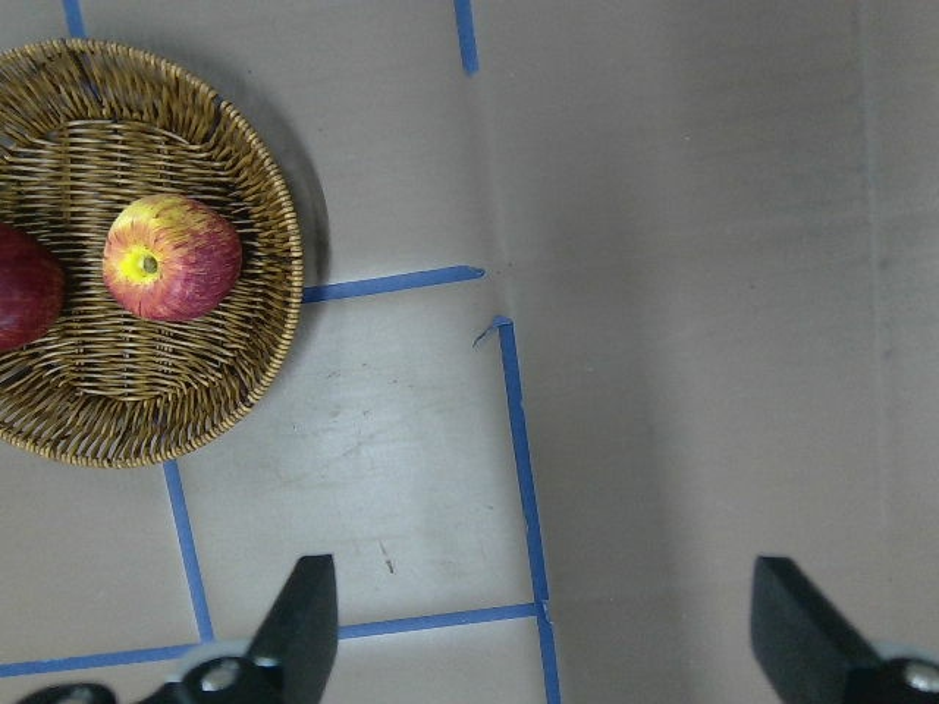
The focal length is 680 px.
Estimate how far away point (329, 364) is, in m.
0.44
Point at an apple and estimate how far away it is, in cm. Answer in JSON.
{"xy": [170, 248], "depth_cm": 37.5}
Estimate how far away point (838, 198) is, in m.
0.42
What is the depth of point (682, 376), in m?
0.44
